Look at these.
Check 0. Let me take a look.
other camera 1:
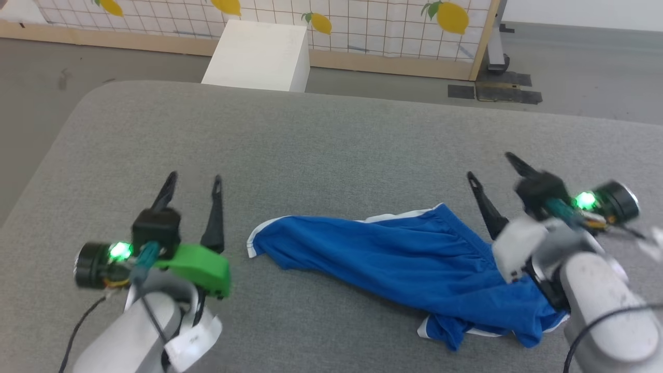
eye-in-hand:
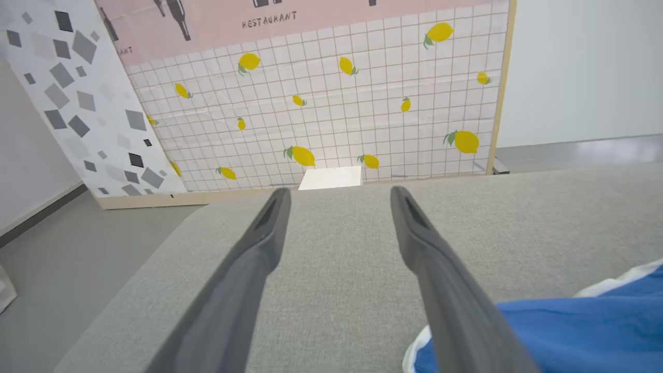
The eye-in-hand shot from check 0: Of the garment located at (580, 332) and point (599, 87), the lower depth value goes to the garment located at (580, 332).
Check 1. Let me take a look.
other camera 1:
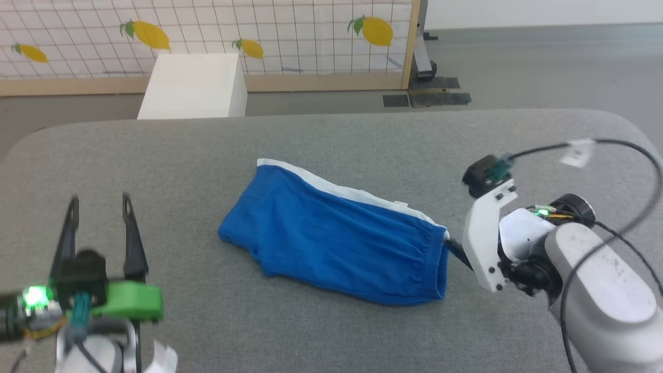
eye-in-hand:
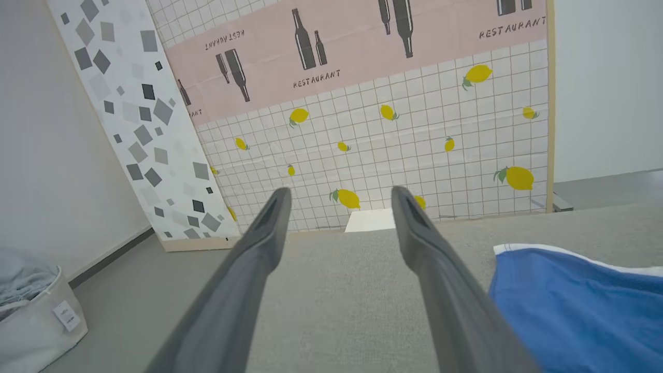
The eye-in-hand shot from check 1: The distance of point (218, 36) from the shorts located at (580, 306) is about 109cm.
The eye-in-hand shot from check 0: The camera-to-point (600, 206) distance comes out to 30cm.
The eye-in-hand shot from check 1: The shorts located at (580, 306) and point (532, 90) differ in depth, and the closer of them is the shorts located at (580, 306).
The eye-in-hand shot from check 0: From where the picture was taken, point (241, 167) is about 103cm away.
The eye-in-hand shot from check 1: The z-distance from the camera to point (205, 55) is 91cm.
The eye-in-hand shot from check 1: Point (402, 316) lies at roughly 28cm from the camera.
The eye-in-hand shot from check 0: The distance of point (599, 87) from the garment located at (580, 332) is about 115cm.
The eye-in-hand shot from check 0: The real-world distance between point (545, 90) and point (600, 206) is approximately 81cm.
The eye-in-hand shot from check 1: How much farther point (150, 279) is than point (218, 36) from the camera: 35cm.
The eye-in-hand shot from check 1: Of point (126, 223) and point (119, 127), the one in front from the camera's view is point (119, 127).
